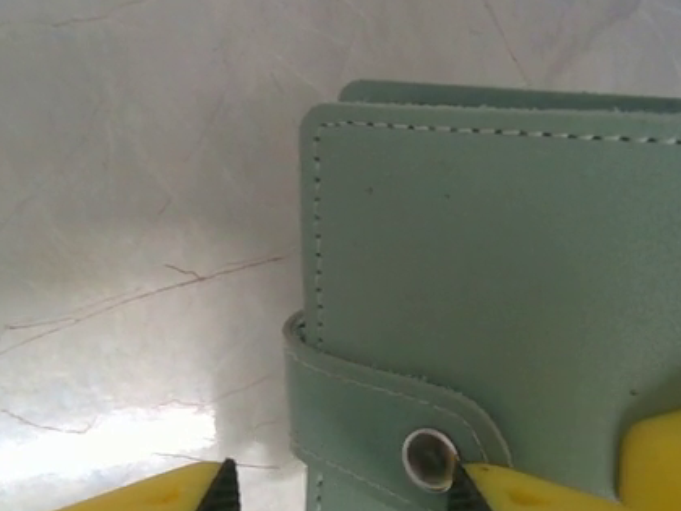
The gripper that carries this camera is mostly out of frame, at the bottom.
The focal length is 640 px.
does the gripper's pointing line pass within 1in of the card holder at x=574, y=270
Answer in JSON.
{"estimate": false}
